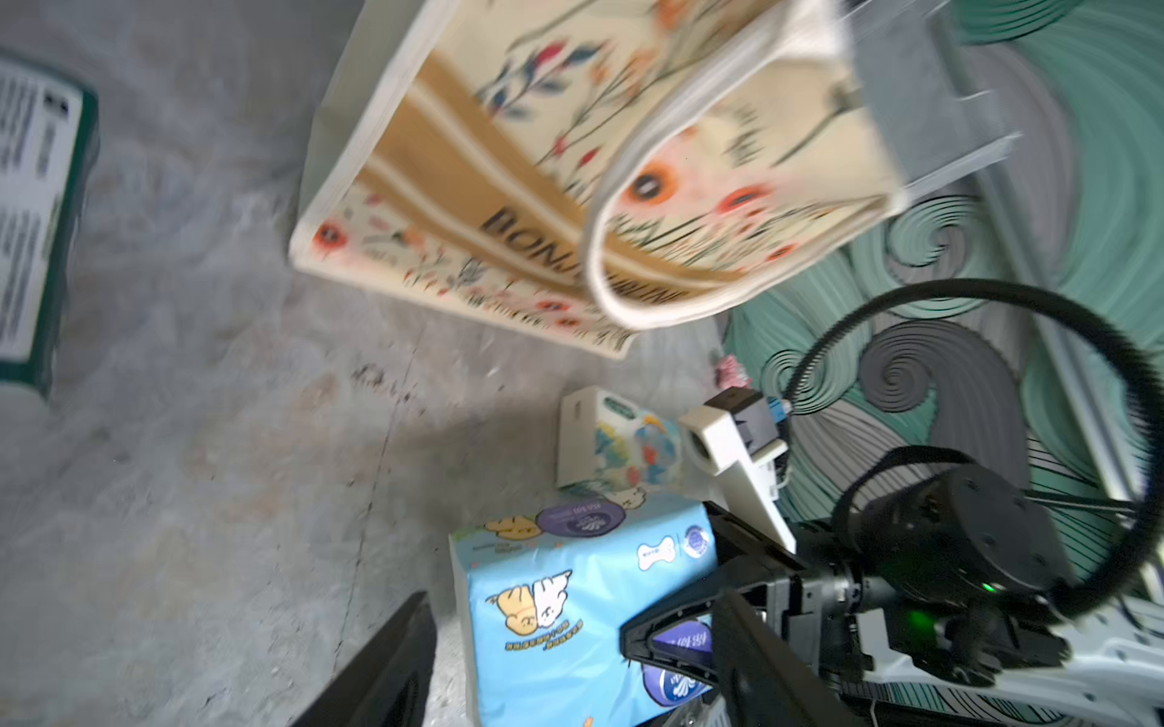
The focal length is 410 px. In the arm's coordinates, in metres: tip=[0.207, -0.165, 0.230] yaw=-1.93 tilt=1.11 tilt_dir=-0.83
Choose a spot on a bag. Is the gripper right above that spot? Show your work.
Bag: pixel (576, 170)
Spot straight below the gripper: (314, 592)
Gap right in the picture ≈ 0.034 m
Gap up in the picture ≈ 0.195 m
Picture right, in the arm's axes = (cos(yaw), sin(yaw)) = (cos(-1.93), sin(-1.93)) = (-0.352, -0.936)
Picture up, in the arm's axes = (-sin(yaw), cos(yaw)) = (0.936, -0.352)
Move = gap right · picture right + gap up · picture up = 0.034 · (-0.352, -0.936) + 0.195 · (0.936, -0.352) = (0.171, -0.100) m
Target = tip + move = (0.207, -0.165) + (0.171, -0.100) = (0.378, -0.265) m
Length of the move = √(0.171² + (-0.100)²) = 0.198 m
Lined up (within 0.02 m)? 0.198 ≥ 0.02, so no
